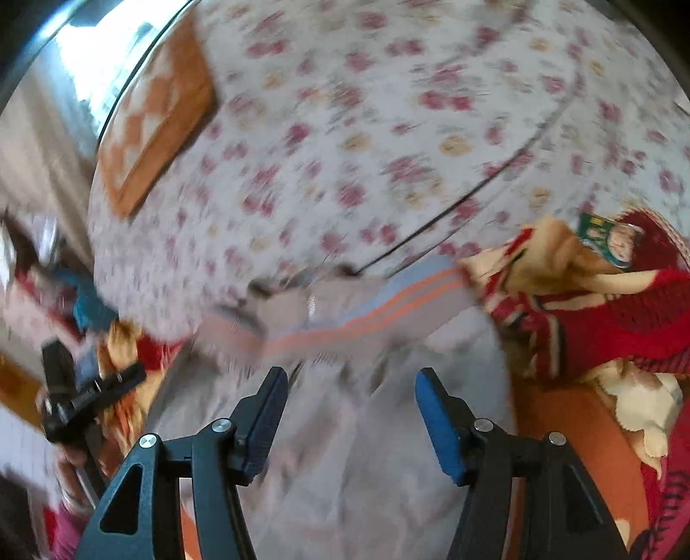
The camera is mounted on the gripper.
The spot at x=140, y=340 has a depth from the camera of 57.8 centimetres.
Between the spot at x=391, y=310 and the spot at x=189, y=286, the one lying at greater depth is the spot at x=189, y=286.
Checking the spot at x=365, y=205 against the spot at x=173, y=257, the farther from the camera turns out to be the spot at x=173, y=257.
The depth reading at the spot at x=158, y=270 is 47.1 centimetres.
